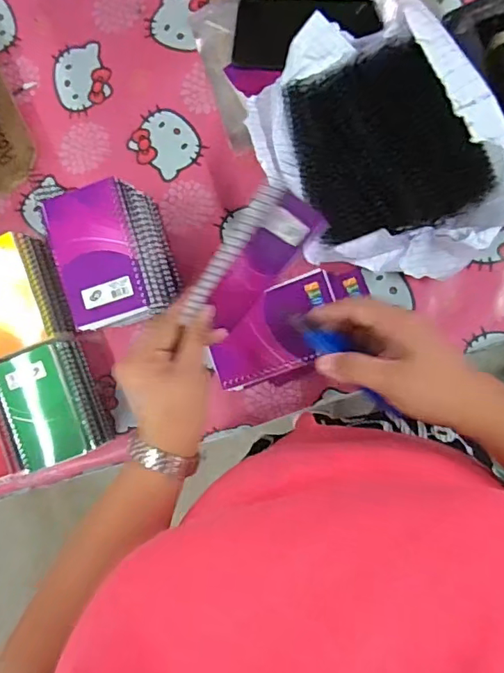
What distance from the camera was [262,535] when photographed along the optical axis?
10.33 inches

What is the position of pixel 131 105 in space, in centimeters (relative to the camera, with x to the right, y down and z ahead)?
(-14.8, -28.2, 60.4)

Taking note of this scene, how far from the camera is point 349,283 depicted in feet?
1.739

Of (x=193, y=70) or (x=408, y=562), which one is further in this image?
(x=193, y=70)

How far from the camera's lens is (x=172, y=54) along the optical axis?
1.941 ft

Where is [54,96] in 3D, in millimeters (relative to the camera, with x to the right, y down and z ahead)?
(-248, -301, 617)

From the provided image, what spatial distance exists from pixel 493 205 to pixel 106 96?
0.460 metres

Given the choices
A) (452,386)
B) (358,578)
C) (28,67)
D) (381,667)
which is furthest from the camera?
(28,67)

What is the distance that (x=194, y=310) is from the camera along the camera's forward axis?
39.3cm

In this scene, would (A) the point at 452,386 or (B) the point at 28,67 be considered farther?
(B) the point at 28,67

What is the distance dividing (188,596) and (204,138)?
511mm

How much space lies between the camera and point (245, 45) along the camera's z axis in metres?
0.623

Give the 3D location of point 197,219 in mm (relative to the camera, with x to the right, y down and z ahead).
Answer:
(-66, -141, 604)

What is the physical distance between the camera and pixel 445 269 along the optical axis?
1.764 ft

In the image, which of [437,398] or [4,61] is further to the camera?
[4,61]

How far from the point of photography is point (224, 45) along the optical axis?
0.579 metres

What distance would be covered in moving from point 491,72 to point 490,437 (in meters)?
0.332

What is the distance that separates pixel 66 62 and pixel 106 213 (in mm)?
271

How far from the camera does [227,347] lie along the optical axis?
1.619ft

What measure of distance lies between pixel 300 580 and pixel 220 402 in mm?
372

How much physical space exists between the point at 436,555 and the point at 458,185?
389mm

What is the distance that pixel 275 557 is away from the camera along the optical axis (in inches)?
9.61

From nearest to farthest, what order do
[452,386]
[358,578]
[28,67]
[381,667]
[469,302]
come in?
[381,667] < [358,578] < [452,386] < [469,302] < [28,67]
